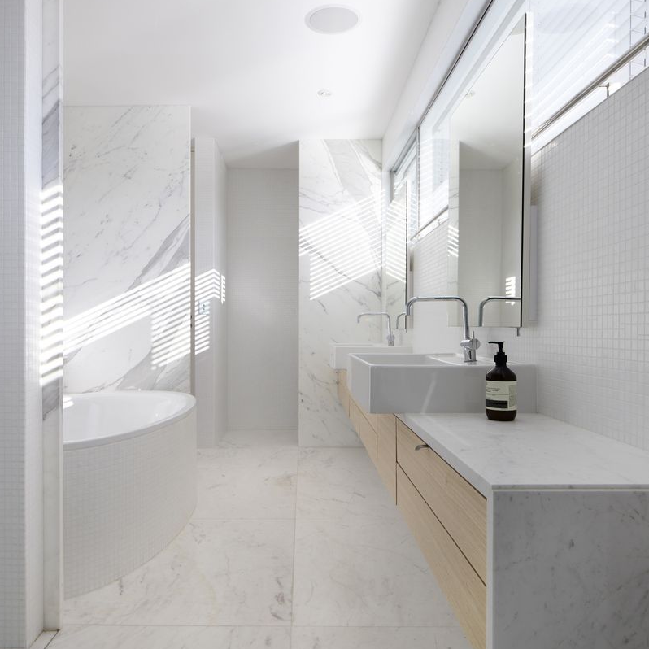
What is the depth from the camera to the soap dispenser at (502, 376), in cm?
141.6
